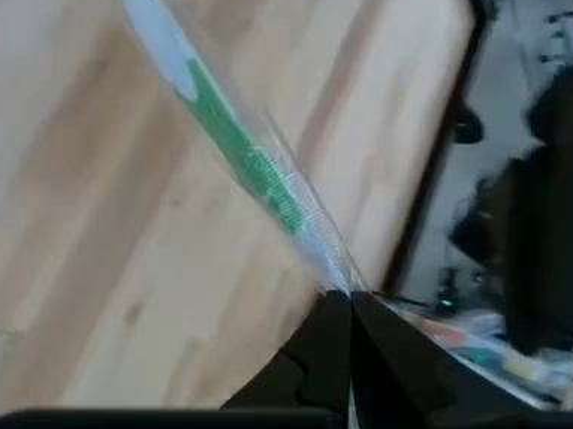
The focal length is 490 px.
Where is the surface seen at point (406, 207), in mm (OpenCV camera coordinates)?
(143, -9, 577)

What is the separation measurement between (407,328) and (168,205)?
248 millimetres

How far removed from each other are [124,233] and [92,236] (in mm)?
21

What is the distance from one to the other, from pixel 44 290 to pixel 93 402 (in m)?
0.079

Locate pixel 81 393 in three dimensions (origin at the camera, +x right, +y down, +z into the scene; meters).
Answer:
(-0.118, 0.104, 0.281)

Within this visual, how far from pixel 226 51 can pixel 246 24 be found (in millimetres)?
28

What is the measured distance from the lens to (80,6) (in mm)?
252

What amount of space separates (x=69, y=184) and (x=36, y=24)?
3.09 inches

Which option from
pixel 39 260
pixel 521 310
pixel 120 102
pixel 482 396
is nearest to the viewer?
pixel 482 396

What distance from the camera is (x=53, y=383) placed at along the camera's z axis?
0.266m

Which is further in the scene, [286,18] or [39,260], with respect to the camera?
[286,18]

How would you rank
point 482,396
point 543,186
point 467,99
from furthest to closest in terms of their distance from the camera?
point 467,99 → point 543,186 → point 482,396

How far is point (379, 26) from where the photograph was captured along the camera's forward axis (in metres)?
0.475

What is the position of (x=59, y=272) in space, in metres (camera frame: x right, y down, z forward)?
(-0.121, 0.031, 0.261)

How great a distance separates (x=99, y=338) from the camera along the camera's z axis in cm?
28.5

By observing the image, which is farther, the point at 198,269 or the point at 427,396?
the point at 198,269

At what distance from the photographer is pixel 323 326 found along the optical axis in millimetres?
84

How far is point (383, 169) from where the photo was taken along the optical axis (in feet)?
1.709

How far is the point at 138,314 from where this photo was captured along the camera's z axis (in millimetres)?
303

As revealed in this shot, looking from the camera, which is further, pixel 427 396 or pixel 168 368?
pixel 168 368

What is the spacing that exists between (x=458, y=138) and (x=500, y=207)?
0.506 m

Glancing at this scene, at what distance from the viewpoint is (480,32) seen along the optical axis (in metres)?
0.655

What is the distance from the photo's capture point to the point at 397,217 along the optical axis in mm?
563
